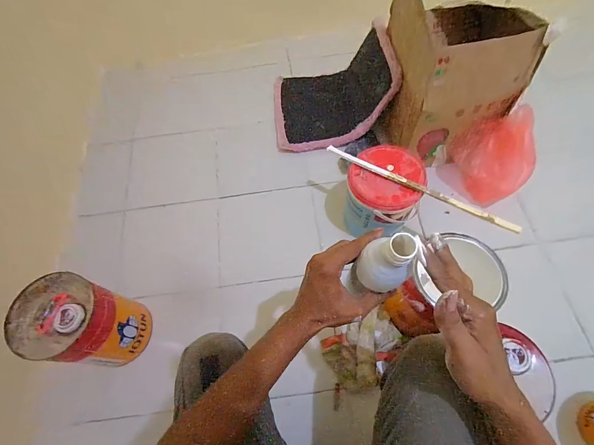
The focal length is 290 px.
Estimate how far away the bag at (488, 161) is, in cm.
81.3
